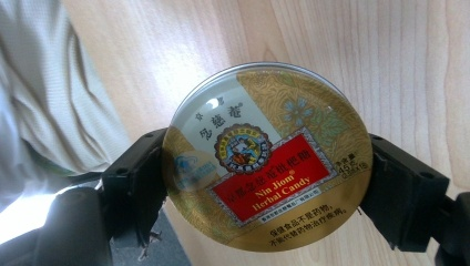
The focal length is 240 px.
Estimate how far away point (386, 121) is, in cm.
17.9
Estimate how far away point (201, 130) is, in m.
0.075
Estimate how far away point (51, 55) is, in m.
0.220
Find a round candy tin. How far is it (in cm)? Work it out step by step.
Pixel: (266, 159)
Opposite edges: (164, 157), (371, 157)
Size in the image = 371 - 164 = 207 px
True size: about 6.7 cm
Distance from the camera = focal length * true size / size in the image = 240 * 6.7 / 207 = 7.8 cm
